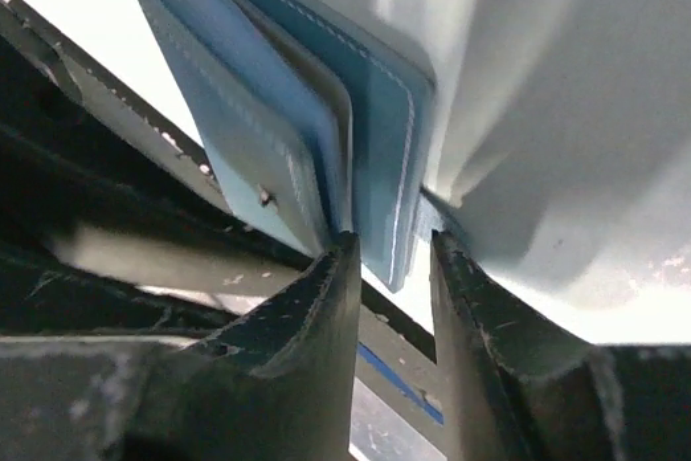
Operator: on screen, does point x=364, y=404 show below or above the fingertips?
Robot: below
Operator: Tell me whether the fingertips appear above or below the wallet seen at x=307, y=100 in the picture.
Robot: below
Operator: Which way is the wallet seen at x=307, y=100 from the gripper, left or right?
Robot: left
